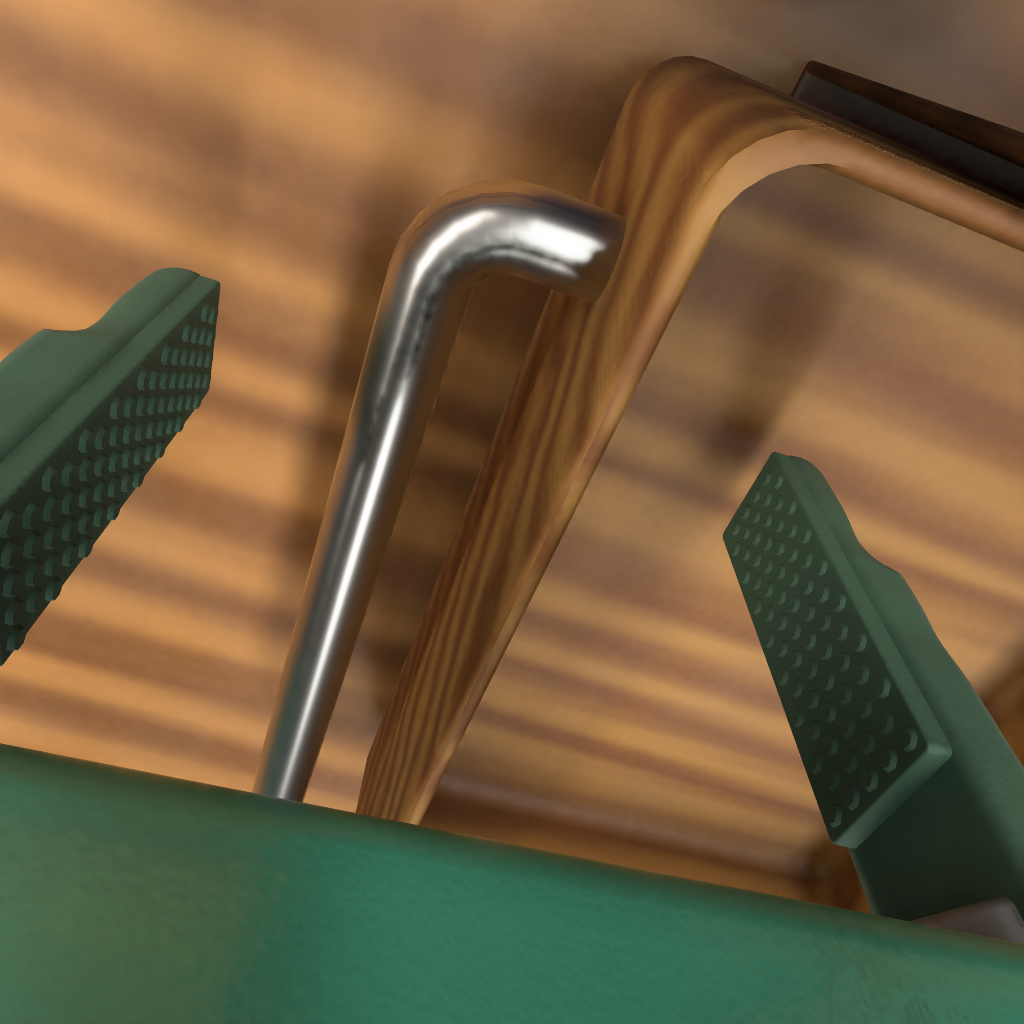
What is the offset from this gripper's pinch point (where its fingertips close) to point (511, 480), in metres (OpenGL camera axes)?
(0.003, -0.012, 0.017)

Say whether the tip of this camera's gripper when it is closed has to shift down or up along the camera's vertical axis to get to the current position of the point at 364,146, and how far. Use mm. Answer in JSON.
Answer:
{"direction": "up", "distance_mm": 52}

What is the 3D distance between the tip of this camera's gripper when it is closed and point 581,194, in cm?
4.8

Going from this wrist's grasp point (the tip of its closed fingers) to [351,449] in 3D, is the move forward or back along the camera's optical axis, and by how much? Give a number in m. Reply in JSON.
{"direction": "back", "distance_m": 0.027}

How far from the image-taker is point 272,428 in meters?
0.182

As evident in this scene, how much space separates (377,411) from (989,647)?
0.179 meters

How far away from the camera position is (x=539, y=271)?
10.1cm

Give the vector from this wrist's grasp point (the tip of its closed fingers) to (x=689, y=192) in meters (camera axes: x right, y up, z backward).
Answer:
(0.020, 0.015, 0.069)

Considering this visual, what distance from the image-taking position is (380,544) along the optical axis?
12.9cm

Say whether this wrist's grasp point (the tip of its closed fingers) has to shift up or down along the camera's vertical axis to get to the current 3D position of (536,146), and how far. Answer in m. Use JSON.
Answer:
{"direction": "up", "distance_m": 0.052}

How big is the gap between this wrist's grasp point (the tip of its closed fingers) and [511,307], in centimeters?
3.2

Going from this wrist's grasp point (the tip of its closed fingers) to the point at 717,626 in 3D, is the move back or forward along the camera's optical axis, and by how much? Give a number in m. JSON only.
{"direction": "forward", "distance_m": 0.056}

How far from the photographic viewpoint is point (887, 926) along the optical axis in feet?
0.176

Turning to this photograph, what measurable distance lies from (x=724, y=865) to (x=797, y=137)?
24.4cm

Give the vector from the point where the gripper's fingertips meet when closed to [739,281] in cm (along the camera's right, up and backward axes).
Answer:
(4.7, 2.7, -0.3)

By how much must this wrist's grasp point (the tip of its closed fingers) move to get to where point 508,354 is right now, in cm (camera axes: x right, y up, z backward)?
(0.2, 1.8, -2.5)

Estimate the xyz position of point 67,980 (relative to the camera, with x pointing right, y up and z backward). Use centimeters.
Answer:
(-2.1, -2.2, -3.6)

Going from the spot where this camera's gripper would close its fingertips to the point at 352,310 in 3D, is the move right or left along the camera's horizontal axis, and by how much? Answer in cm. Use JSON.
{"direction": "left", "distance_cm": 3.1}

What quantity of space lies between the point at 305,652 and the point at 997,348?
5.87 inches

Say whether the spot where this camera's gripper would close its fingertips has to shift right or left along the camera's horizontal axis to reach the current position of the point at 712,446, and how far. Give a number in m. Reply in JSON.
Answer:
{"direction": "right", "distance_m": 0.047}
